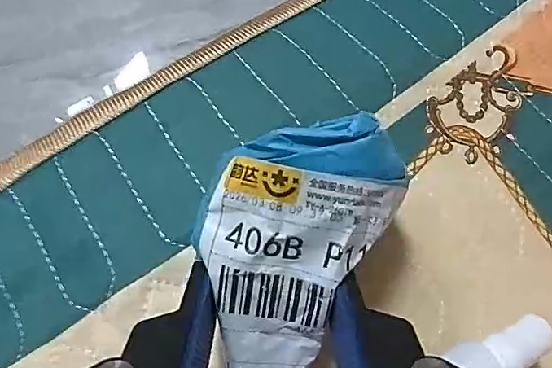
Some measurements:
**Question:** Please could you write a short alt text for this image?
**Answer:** Gripper holding a crumpled blue parcel with a barcode label over an ornate patterned surface.

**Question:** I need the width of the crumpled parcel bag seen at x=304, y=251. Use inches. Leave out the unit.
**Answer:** 1.4

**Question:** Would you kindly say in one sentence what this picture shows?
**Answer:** The picture shows a gripper holding a crumpled blue parcel bag with a white shipping label above a decorative teal and cream surface.

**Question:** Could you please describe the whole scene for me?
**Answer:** A dark two-fingered gripper holds a crumpled blue plastic parcel bag with a white shipping label that shows a barcode and the code 406B. Beneath it is a patterned surface with a teal band, white wavy lines, a gold braided border and ornate decoration on cream. A shiny grey surface is at the upper left, and part of a white object is at the lower right.

